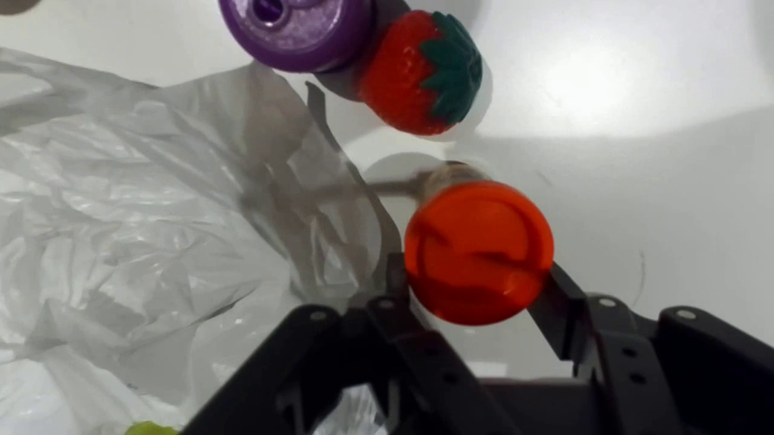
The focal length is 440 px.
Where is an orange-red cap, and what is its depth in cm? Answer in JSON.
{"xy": [484, 230], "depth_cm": 14.4}
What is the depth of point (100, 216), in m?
0.204
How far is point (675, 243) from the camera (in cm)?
20.7
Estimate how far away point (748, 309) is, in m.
0.215
